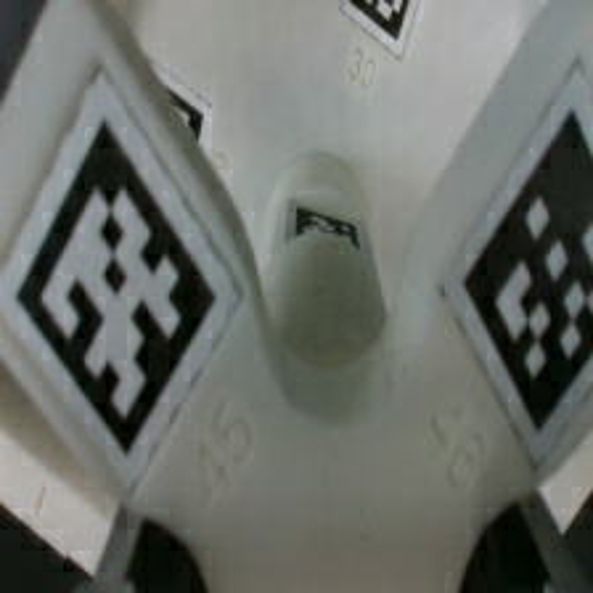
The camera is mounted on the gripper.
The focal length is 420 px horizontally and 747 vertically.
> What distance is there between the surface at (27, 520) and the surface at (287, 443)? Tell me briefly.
roughly 16.9 cm
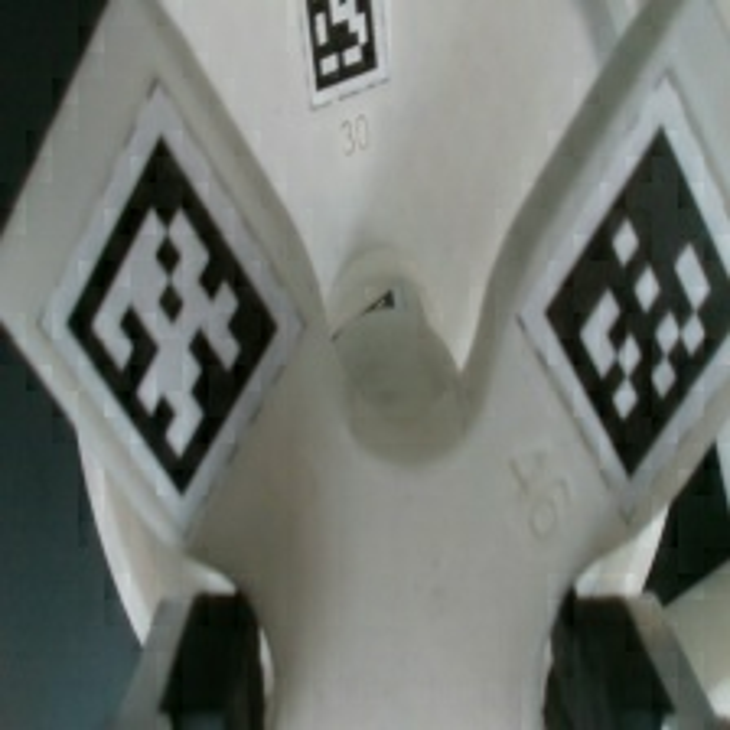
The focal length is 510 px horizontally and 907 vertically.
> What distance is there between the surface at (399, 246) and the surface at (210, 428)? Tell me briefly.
roughly 11.8 cm
